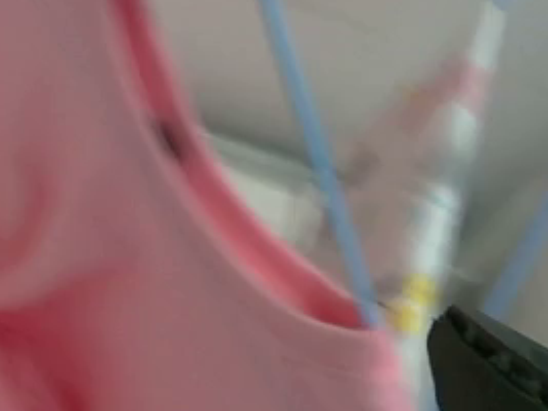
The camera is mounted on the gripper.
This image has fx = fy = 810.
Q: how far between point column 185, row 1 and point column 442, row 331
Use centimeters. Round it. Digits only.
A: 55
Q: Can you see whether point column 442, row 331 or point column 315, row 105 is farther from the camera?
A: point column 315, row 105
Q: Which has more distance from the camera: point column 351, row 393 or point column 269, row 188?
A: point column 269, row 188
